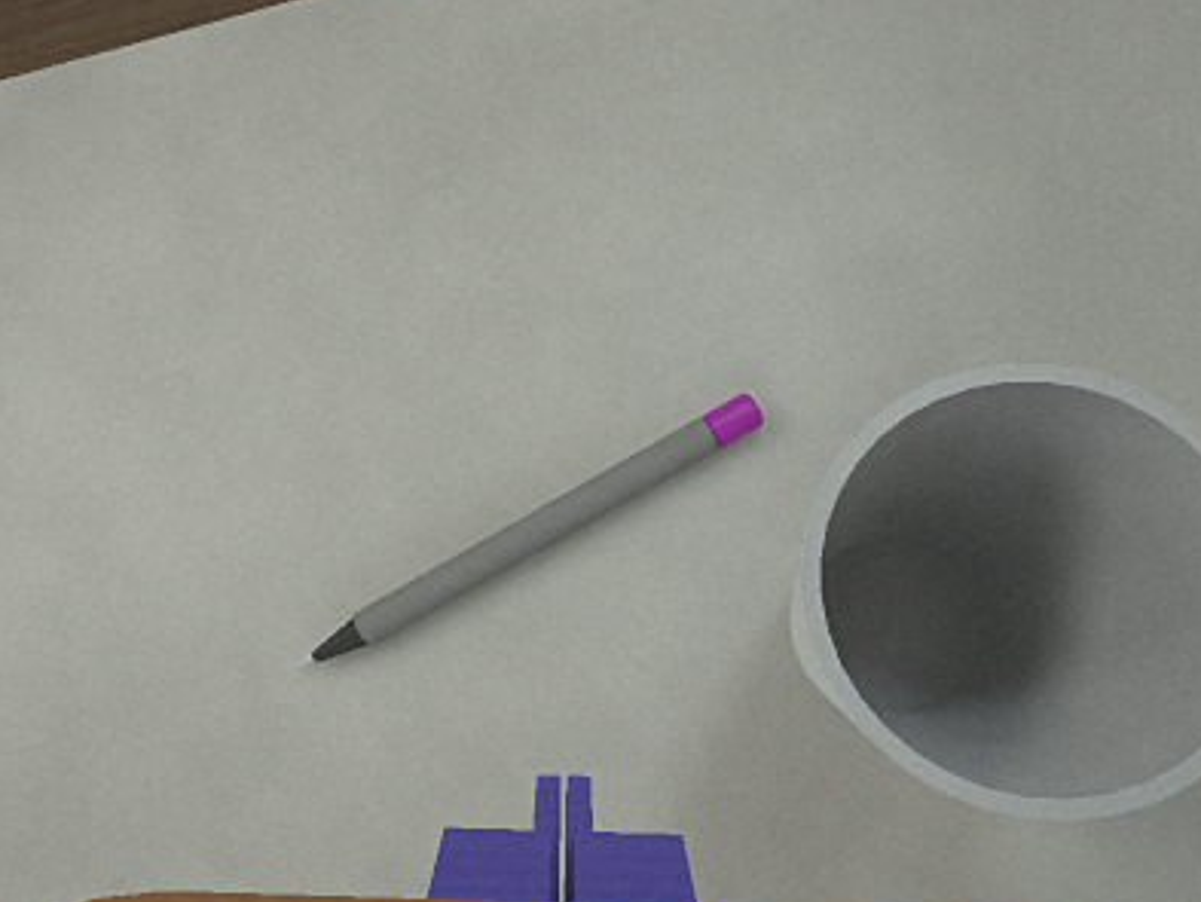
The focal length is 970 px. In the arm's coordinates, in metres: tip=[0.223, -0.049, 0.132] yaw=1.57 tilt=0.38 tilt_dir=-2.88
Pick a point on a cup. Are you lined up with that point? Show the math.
Cup: pixel (1040, 591)
Where the gripper would land: (604, 772)
Offset right in the image ≈ 0.095 m
Offset up in the image ≈ 0.044 m
Image right, in the arm's axes = (cos(yaw), sin(yaw)) = (cos(1.57), sin(1.57)) = (0.001, 1.000)
Image up, in the arm's axes = (-sin(yaw), cos(yaw)) = (-1.000, 0.001)
Move = offset right × image right + offset up × image up = 0.095 × (0.001, 1.000) + 0.044 × (-1.000, 0.001) = (-0.044, 0.095) m
New position = tip + move = (0.223, -0.049) + (-0.044, 0.095) = (0.179, 0.046) m
Length of the move = √((-0.044)² + 0.095²) = 0.105 m
Lined up (within 0.02 m)? 0.105 ≥ 0.02, so no
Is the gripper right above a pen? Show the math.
Pen: pixel (545, 527)
Where the gripper would land: (604, 772)
Offset right in the image ≈ -0.016 m
Offset up in the image ≈ 0.062 m
Image right, in the arm's axes = (cos(yaw), sin(yaw)) = (cos(1.57), sin(1.57)) = (0.001, 1.000)
Image up, in the arm's axes = (-sin(yaw), cos(yaw)) = (-1.000, 0.001)
Move = offset right × image right + offset up × image up = -0.016 × (0.001, 1.000) + 0.062 × (-1.000, 0.001) = (-0.062, -0.016) m
New position = tip + move = (0.223, -0.049) + (-0.062, -0.016) = (0.161, -0.065) m
Length of the move = √((-0.062)² + (-0.016)²) = 0.064 m
Lined up (within 0.02 m)? 0.064 ≥ 0.02, so no
